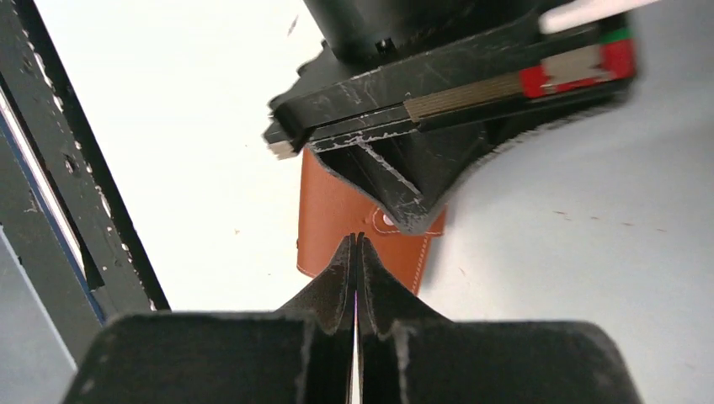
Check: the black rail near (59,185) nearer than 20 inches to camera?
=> yes
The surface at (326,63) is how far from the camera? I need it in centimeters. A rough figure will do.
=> Along the camera's viewing axis, the surface at (326,63) is 11 centimeters out.
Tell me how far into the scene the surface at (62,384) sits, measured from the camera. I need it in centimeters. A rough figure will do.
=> The surface at (62,384) lies at roughly 35 centimeters from the camera.
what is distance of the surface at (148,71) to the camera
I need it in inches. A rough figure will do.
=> The surface at (148,71) has a depth from the camera of 9 inches.
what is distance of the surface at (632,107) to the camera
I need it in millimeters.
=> The range from the camera to the surface at (632,107) is 166 millimeters.
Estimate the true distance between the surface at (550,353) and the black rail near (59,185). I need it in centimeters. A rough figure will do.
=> The actual distance between the surface at (550,353) and the black rail near (59,185) is close to 35 centimeters.
